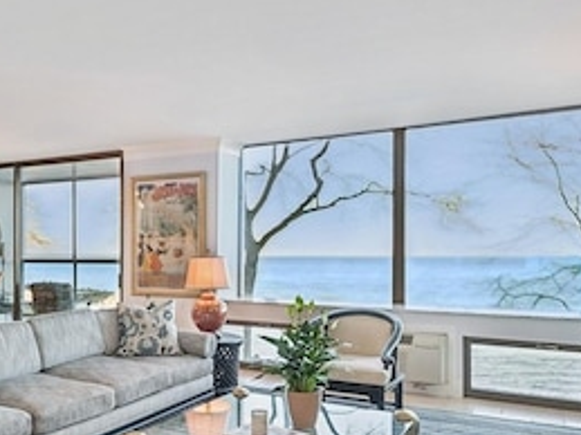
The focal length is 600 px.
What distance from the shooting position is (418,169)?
580 centimetres

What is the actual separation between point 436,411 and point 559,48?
2674mm

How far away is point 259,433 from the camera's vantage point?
108 inches

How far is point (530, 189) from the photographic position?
18.1 ft

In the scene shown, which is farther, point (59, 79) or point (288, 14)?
point (59, 79)

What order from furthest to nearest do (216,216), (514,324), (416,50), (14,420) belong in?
(216,216)
(514,324)
(416,50)
(14,420)

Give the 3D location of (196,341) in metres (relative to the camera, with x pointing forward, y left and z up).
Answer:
(4.51, 0.73, -0.96)

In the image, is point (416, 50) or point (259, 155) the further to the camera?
point (259, 155)

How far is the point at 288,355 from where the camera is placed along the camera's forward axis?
2944 mm

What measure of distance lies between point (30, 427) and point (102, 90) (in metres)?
2.51

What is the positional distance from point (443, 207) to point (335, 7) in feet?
9.93

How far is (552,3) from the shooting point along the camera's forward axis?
308 centimetres

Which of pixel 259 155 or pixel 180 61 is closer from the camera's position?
pixel 180 61

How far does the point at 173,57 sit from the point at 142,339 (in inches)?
79.5

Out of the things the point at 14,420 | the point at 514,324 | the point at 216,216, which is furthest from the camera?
the point at 216,216

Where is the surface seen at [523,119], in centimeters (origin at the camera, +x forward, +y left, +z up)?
(551, -197, 82)

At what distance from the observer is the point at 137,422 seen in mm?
3593

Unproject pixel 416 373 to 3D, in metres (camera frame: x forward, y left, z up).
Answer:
(5.25, -1.05, -1.36)

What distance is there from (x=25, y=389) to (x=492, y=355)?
12.2ft

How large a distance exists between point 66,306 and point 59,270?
75cm

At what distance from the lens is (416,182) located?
5793 mm

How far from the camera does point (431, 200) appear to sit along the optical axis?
18.8ft

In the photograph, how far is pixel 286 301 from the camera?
19.8 ft
